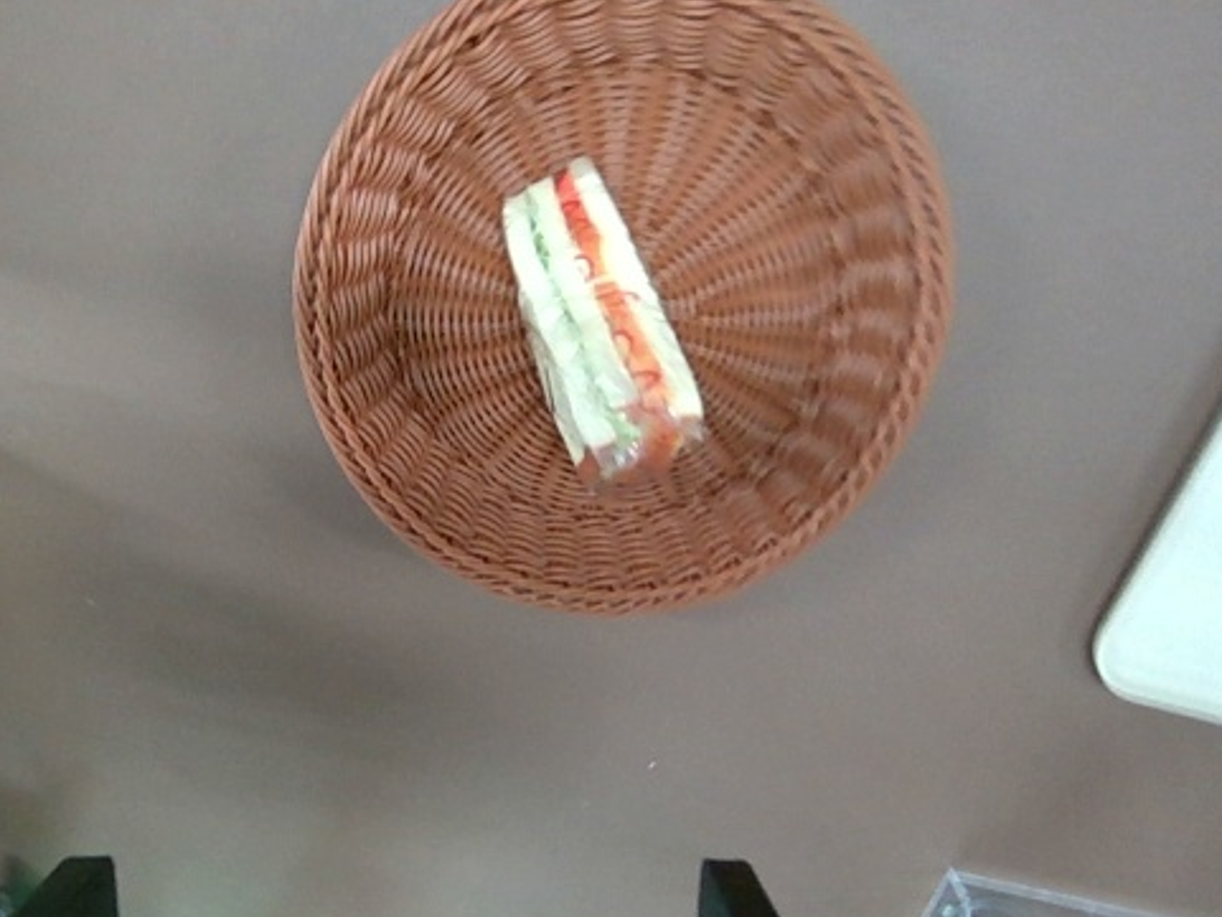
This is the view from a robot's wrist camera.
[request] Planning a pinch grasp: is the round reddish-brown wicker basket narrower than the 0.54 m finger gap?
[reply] yep
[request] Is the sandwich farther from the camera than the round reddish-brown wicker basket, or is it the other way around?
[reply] the round reddish-brown wicker basket
